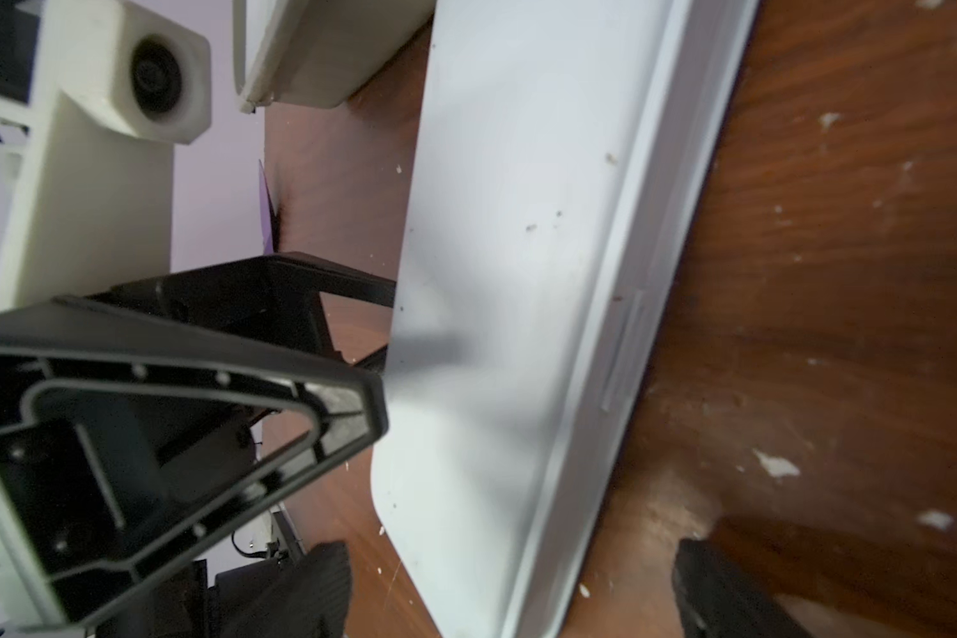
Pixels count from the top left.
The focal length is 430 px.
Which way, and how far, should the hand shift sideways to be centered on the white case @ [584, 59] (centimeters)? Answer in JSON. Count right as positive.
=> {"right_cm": 1.8}
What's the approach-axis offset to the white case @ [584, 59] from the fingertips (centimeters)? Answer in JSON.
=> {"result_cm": 3.3}
